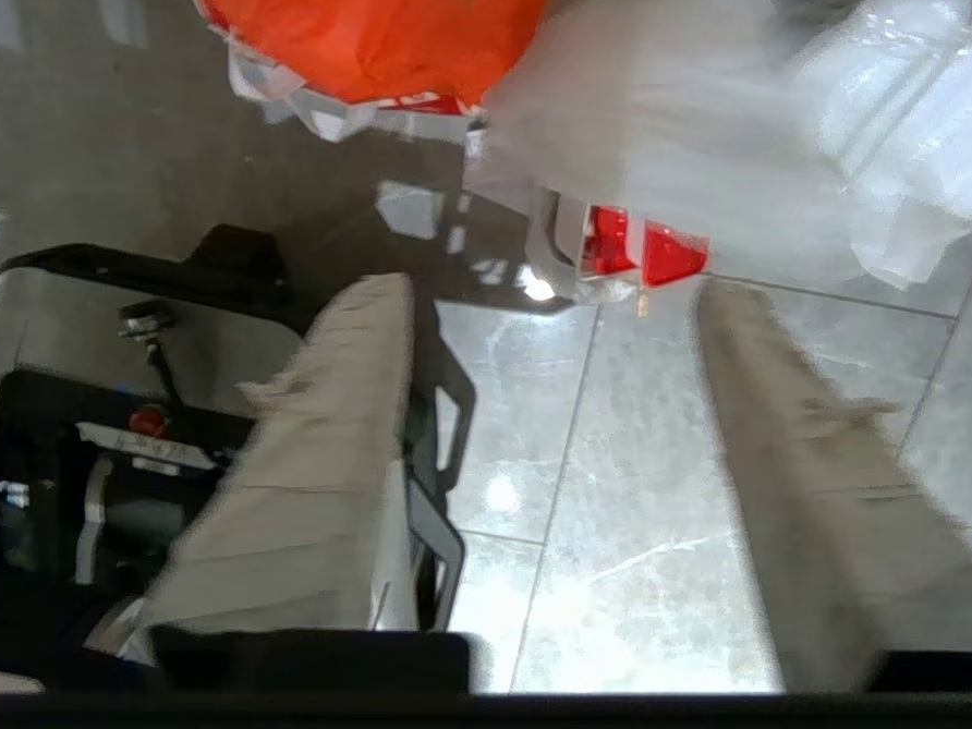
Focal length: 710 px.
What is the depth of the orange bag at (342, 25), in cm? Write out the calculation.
Physical size ≈ 21.6 cm
Edges: (217, 25), (536, 25)
Size in the image = 536 - 217 = 319 px
Distance = focal length · physical size / size in the image = 710 · 21.6 / 319 = 48.1 cm
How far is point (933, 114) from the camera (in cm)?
58.2
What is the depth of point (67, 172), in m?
0.804
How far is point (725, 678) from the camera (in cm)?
98.2
